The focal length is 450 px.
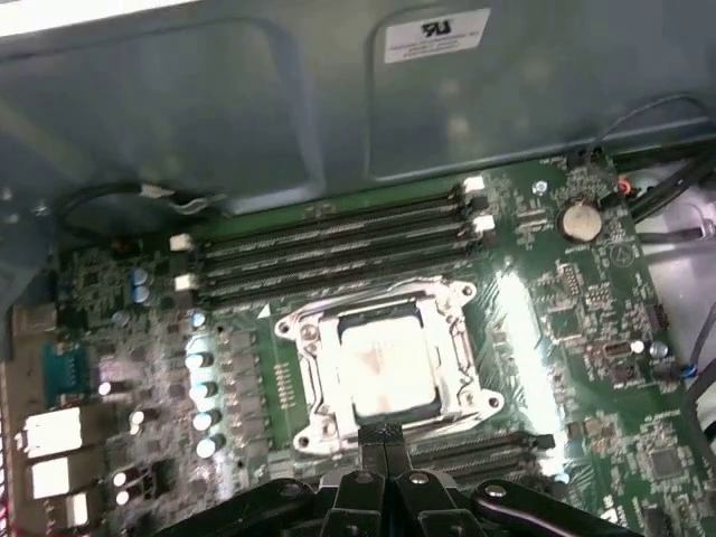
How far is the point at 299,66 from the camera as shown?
133 millimetres

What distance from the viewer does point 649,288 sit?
0.23 meters

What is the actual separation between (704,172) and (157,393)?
12.37 inches

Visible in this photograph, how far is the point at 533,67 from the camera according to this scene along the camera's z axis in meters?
0.16

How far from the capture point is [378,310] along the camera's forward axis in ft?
0.72

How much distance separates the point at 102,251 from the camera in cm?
23.3

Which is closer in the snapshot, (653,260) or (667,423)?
(667,423)

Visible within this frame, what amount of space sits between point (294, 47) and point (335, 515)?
0.12 m

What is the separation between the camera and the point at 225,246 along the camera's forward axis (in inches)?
9.02

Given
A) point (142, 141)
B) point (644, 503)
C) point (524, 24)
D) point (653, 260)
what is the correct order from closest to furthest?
point (524, 24) < point (142, 141) < point (644, 503) < point (653, 260)

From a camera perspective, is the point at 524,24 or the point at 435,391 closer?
the point at 524,24

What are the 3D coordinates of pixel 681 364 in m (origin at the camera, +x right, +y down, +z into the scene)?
(0.171, 0.048, 0.230)

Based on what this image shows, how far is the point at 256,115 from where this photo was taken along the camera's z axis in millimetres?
155

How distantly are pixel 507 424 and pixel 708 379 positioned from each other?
0.287 ft

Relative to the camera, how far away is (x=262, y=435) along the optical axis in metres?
0.21

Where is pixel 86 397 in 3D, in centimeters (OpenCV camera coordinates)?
(-13.3, 6.2, 21.7)

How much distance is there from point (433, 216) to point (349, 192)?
4.6cm

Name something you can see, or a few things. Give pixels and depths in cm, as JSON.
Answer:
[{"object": "motherboard", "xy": [582, 323], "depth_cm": 22.3}, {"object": "cpu", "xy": [386, 364], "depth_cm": 21.3}]
